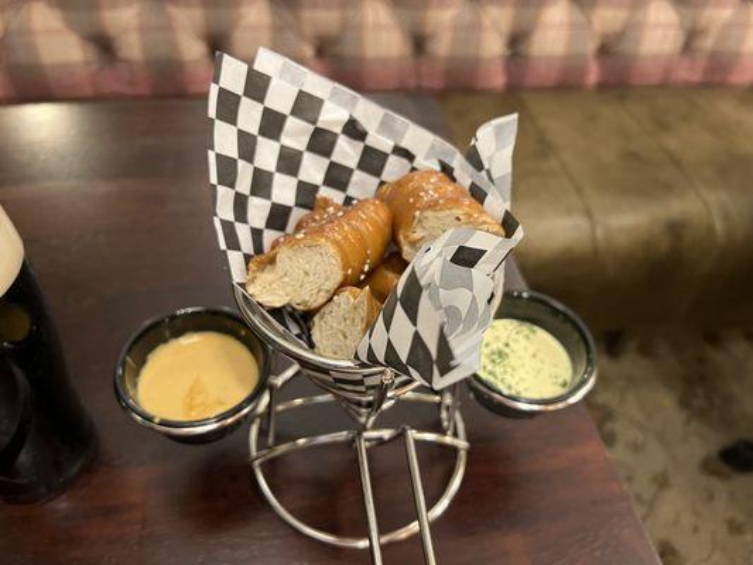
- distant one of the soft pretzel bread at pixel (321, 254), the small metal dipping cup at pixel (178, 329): the small metal dipping cup
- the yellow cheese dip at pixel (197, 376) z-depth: 19.9 in
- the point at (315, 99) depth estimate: 19.1 in
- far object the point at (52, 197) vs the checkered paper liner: the point at (52, 197)
